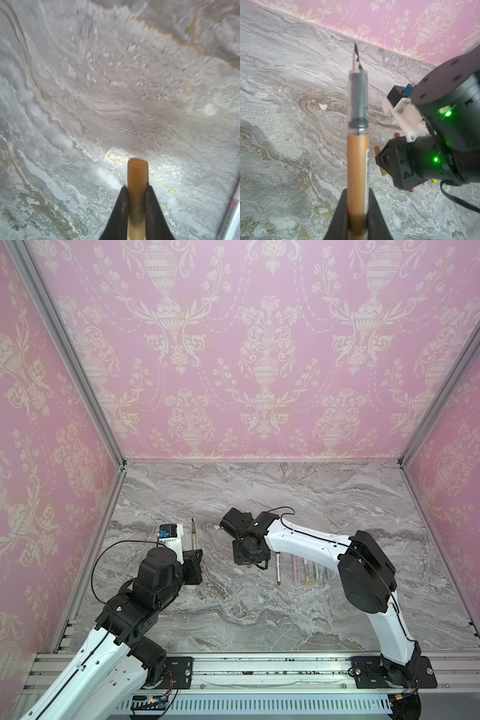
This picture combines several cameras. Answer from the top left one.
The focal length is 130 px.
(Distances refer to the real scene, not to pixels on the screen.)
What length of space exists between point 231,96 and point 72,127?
144 mm

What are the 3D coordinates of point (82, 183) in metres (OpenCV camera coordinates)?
(-0.038, 0.062, 0.148)

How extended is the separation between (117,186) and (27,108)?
0.375ft

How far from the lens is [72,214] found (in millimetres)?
161

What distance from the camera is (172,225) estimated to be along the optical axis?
139 millimetres

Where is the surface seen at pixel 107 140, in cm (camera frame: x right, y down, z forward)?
(-1.2, 1.9, 13.2)

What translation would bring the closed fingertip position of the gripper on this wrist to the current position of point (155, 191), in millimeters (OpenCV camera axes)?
(26, 19, 40)

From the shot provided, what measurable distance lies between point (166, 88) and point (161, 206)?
11.2cm

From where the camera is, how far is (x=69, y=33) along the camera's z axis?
0.387ft

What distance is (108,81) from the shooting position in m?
0.120

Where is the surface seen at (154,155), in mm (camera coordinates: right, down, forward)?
(34, 32, 126)

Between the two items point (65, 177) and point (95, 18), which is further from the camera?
point (65, 177)

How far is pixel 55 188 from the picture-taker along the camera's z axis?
0.157 metres

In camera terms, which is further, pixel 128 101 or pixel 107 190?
pixel 107 190

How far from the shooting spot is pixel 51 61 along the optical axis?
4.98 inches

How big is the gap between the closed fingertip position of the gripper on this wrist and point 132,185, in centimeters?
1.5

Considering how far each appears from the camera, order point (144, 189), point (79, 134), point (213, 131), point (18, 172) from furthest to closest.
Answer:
point (18, 172), point (79, 134), point (213, 131), point (144, 189)

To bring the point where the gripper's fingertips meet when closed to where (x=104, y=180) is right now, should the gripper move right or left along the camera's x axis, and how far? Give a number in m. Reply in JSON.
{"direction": "left", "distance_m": 0.025}

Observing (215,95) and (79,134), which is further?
(79,134)

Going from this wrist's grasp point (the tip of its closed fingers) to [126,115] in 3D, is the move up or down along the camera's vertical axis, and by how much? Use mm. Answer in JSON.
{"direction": "up", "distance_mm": 52}

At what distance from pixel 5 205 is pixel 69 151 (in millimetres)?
109

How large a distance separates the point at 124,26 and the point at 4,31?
0.106 metres

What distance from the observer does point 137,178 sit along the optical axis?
0.082 m

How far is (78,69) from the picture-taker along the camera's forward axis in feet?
0.404

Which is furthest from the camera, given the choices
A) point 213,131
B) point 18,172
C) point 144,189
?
point 18,172

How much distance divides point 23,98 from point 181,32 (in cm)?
15.3

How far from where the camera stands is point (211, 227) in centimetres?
13.1
